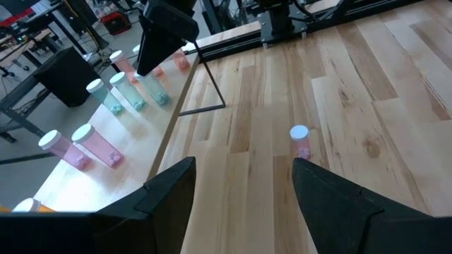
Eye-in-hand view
The gripper's remaining advance to be level with the pink bottle at (54,143) is 17 cm.
